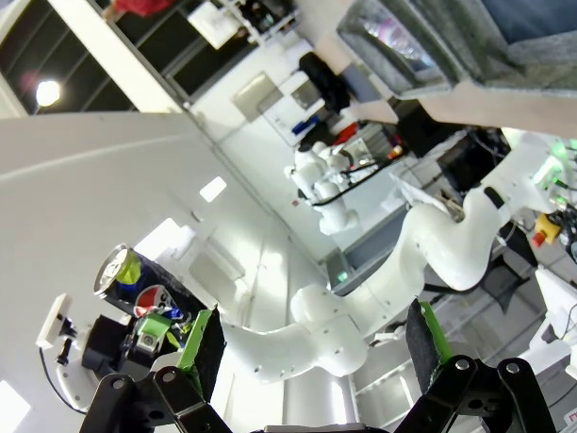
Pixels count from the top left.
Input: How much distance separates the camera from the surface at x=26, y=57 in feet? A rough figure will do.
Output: 16 feet
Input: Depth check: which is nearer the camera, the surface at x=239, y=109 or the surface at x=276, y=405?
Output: the surface at x=276, y=405
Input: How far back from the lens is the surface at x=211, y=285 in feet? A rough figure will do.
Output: 9 feet
